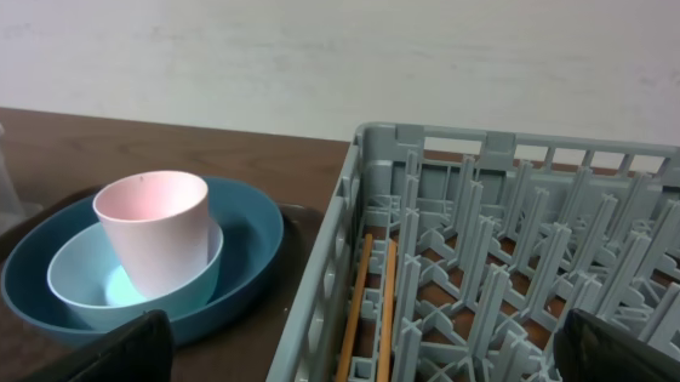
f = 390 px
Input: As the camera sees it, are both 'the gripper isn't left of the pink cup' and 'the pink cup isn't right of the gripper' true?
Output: yes
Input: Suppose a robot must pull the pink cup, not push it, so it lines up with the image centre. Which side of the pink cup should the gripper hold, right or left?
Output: right
